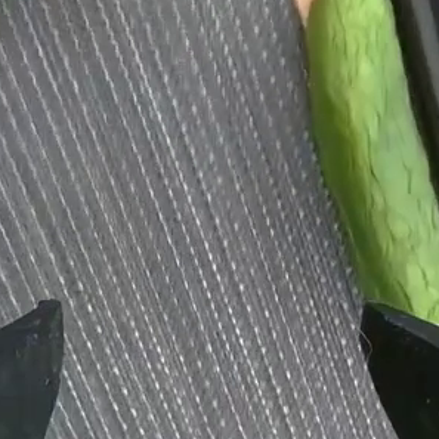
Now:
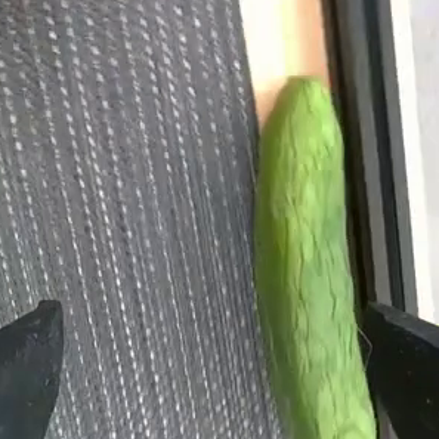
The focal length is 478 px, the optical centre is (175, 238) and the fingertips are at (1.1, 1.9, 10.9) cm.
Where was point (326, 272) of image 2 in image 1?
[396, 146]
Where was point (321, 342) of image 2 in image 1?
[401, 216]
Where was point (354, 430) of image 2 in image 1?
out of view
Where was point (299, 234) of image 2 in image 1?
[361, 112]
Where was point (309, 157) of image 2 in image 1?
[359, 30]
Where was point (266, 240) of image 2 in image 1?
[328, 129]
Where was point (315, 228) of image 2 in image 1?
[376, 101]
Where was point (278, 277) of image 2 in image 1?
[346, 161]
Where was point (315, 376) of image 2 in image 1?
[400, 250]
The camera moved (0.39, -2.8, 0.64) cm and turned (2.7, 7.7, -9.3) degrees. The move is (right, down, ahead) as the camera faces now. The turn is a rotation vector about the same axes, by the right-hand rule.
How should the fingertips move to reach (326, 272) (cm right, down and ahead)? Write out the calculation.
Match in image 1: (396, 146)
Lens distortion: small
With the camera's turn undone = (396, 146) rotated by (-2.7, -7.7, 9.3) degrees = (331, 203)
Disparity in y = 203 - 272 = -69 px
Pixels from centre = 203 - 238 = -35 px
Depth = (focal length * move down - pixels from centre * move ahead) / disparity = (478 * (-2.8) - (-35) * 0.64) / (-69) = (-1338.4 - (-22.4)) / (-69) = -1316 / (-69) = 19.1 cm
Right of the camera = (x - centre x) * depth / focal length = (326 - 175) * 19.1 / 478 = 6.0 cm
Down from the camera = (y - centre y) * depth / focal length = (272 - 238) * 19.1 / 478 = 1.4 cm
From the fingertips = (right, down, depth) - fingertips = (6.0, 1.4, 19.1) - (1.1, 1.9, 10.9) = (4.9, -0.5, 8.2) cm
Is that point where the fingertips would close? no
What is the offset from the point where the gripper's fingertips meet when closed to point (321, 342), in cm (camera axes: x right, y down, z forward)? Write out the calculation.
Match in image 1: (401, 216)
Lens distortion: small
With the camera's turn undone = (401, 216) rotated by (-2.7, -7.7, 9.3) degrees = (326, 269)
Disparity in y = 269 - 342 = -73 px
Pixels from centre = 269 - 238 = 31 px
Depth = (focal length * move down - pixels from centre * move ahead) / disparity = (478 * (-2.8) - 31 * 0.64) / (-73) = (-1338.4 - 19.84) / (-73) = -1358.24 / (-73) = 18.6 cm
Right of the camera = (x - centre x) * depth / focal length = (321 - 175) * 18.6 / 478 = 5.7 cm
Down from the camera = (y - centre y) * depth / focal length = (342 - 238) * 18.6 / 478 = 4.0 cm
From the fingertips = (right, down, depth) - fingertips = (5.7, 4.0, 18.6) - (1.1, 1.9, 10.9) = (4.6, 2.1, 7.7) cm
Is that point where the fingertips would close? no
